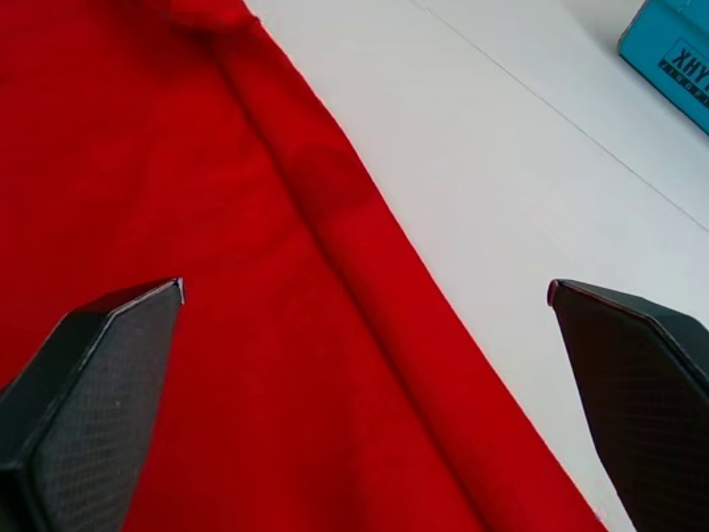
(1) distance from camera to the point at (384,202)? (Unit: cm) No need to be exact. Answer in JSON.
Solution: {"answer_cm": 22}
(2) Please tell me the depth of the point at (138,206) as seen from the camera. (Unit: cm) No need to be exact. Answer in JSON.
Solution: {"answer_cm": 19}
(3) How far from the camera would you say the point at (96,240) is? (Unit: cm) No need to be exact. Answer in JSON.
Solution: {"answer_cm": 18}
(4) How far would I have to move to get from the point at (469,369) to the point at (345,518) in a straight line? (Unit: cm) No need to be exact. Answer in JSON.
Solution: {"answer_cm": 6}
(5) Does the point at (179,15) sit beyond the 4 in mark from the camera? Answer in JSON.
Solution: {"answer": true}
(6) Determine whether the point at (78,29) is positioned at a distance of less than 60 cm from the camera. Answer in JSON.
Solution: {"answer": true}
